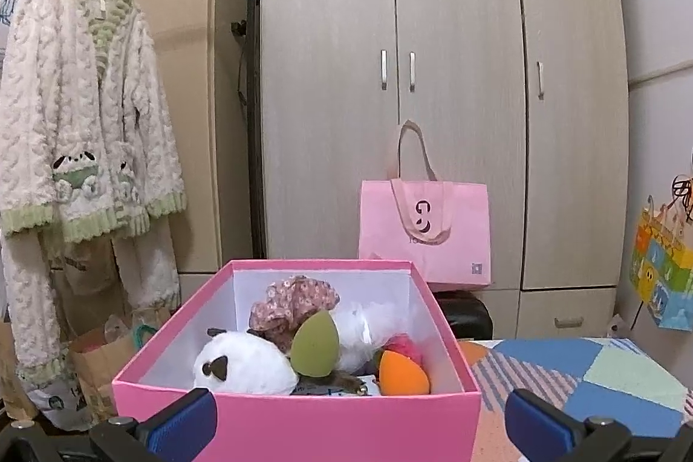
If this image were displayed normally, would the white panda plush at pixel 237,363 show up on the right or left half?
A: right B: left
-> B
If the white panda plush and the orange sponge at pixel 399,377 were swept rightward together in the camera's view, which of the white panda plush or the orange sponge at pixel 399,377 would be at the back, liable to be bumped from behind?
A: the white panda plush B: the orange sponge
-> A
